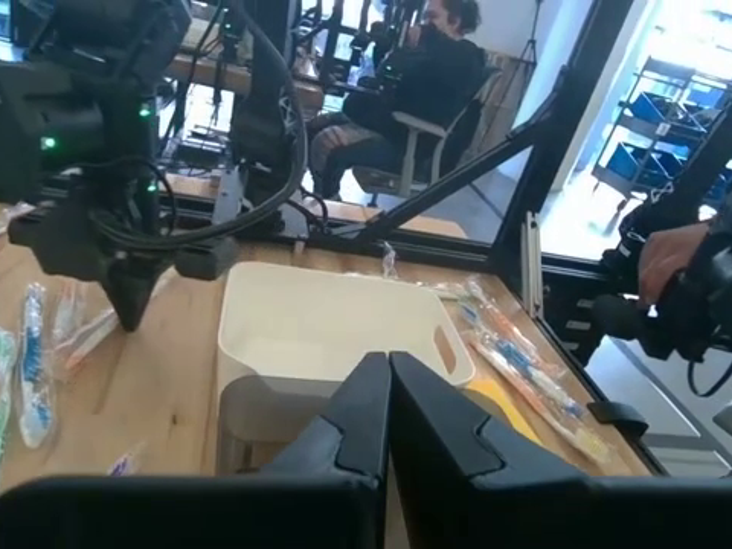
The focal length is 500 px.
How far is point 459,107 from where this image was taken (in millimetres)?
2160

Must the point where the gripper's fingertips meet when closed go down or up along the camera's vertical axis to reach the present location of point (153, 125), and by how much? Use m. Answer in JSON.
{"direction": "up", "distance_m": 0.130}

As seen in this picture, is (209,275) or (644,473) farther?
(644,473)

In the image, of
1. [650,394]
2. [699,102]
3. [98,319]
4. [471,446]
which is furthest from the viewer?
[699,102]

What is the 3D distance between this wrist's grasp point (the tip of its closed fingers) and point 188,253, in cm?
31.3

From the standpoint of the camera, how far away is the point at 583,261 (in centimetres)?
86.7

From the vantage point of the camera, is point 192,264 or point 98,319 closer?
point 192,264

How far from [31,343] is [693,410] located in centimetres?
262.5

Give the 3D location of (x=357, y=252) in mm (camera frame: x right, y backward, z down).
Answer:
(-13, -713, -32)

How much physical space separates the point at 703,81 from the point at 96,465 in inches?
221.52

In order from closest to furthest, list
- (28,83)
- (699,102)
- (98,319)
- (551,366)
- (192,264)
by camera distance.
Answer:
(28,83) < (192,264) < (98,319) < (551,366) < (699,102)

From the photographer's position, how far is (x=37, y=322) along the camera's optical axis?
428 millimetres

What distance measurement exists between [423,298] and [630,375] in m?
2.344

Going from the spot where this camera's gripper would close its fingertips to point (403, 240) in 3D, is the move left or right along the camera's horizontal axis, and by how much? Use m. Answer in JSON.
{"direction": "right", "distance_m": 0.050}

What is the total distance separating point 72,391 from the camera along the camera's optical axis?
1.229 feet

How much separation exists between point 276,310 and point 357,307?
7.6 cm

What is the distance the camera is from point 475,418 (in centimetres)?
7.3

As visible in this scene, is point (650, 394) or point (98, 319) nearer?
point (98, 319)

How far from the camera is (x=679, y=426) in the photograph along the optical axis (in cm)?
213.6

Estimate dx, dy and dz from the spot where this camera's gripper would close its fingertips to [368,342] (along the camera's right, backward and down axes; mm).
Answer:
(-5, -373, 46)

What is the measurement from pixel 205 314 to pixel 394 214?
313mm

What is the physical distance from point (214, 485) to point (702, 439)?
2.583 m

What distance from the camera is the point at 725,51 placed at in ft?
14.441

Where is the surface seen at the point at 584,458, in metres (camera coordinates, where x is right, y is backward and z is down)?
(0.202, -0.460, 0.170)

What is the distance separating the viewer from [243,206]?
65.1 cm

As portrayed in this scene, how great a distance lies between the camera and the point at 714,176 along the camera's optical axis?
727mm

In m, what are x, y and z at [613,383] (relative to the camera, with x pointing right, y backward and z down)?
(1.143, -2.304, 0.504)
